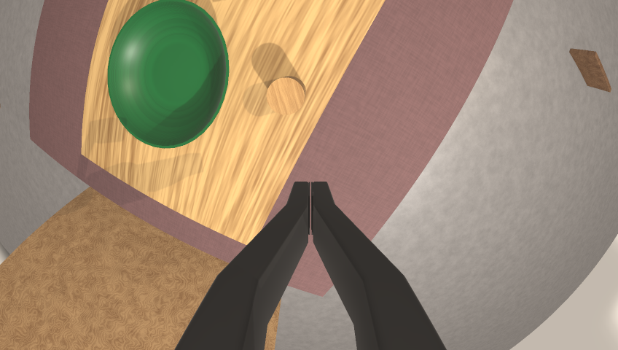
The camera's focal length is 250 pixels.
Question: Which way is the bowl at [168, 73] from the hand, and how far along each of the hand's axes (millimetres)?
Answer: left 165 mm, up 80 mm, forward 149 mm

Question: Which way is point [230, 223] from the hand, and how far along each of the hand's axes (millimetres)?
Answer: left 111 mm, down 125 mm, forward 160 mm

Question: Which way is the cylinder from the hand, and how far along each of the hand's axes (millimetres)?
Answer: left 22 mm, up 47 mm, forward 113 mm

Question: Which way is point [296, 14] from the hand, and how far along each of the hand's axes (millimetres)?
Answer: left 14 mm, up 131 mm, forward 147 mm

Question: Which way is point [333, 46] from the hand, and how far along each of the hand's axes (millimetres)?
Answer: right 23 mm, up 97 mm, forward 148 mm

